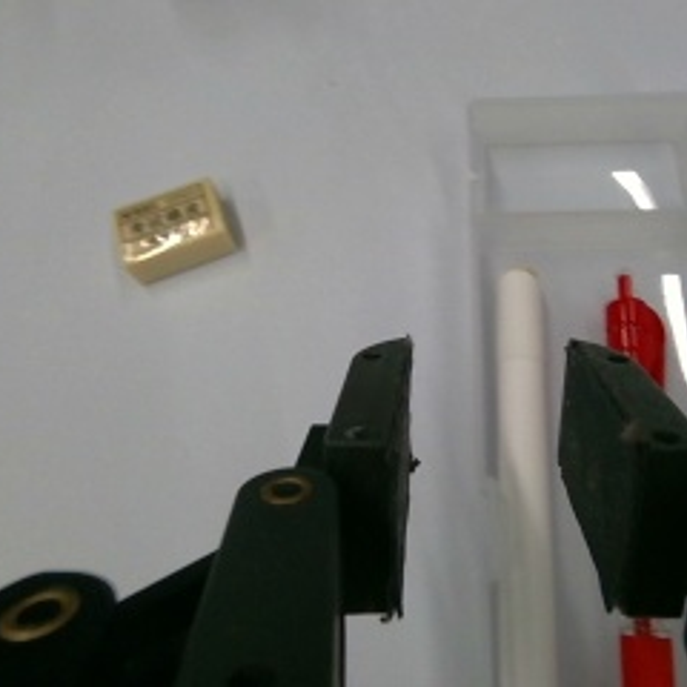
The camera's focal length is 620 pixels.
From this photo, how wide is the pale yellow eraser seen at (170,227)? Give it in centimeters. 3.1 centimeters
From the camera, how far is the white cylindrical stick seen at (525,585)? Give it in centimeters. 14.5 centimeters
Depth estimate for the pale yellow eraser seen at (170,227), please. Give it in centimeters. 18.8 centimeters
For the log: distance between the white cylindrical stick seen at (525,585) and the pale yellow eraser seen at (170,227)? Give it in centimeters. 14.3 centimeters
